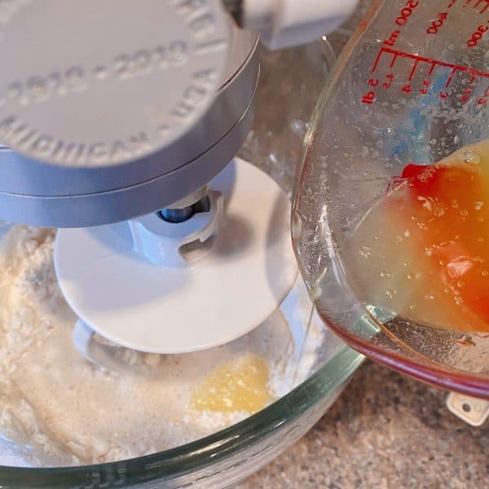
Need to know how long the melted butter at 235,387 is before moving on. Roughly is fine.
I'd say 3 centimetres.
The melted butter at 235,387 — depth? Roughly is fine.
The depth is 41 centimetres.
